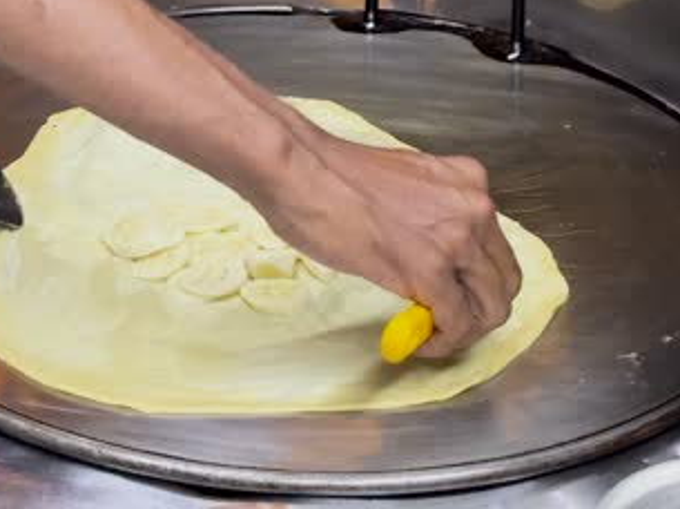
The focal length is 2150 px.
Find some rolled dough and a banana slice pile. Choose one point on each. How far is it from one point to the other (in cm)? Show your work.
Rolled dough: pixel (206, 295), depth ~ 123.9 cm
Banana slice pile: pixel (215, 257), depth ~ 126.8 cm
Difference across the image ~ 2.2 cm
Depth difference = 126.8 - 123.9 = 2.9 cm
Straight-line distance = sqrt(difference across the image**2 + depth difference**2) = sqrt(2.2**2 + 2.9**2) = 3.6 cm
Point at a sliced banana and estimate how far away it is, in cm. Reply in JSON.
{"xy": [141, 235], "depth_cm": 127.3}
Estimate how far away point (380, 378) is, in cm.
117.8
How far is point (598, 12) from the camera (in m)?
1.599
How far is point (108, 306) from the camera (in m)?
1.229
